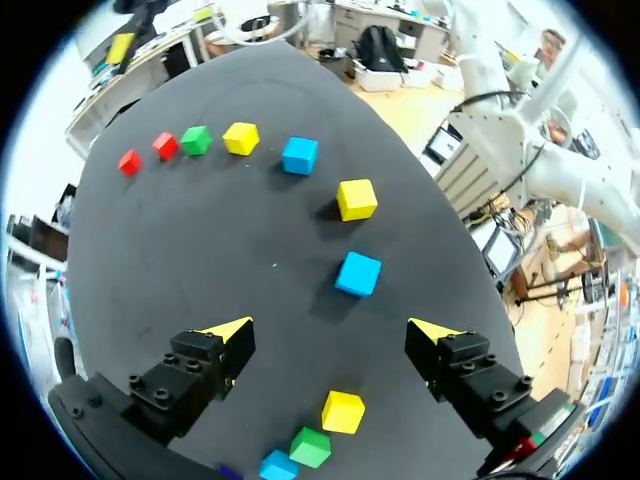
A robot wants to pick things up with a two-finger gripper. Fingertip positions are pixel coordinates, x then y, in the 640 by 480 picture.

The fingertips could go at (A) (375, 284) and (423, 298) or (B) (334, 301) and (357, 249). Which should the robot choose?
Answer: B

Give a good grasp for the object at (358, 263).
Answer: [[328, 267], [380, 286]]

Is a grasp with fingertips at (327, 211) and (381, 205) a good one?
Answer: Yes

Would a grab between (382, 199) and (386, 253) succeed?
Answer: No

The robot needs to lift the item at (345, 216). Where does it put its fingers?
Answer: [[343, 175], [367, 239]]

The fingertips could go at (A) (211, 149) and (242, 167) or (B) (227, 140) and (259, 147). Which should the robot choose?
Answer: B

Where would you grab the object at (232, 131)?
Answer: [[215, 156], [271, 131]]

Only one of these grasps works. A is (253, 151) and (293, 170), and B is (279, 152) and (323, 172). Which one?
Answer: B

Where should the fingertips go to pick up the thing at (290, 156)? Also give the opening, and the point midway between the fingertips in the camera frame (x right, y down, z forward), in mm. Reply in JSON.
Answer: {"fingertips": [[280, 157], [323, 166]], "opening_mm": 53, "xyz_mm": [-33, -97, 232]}

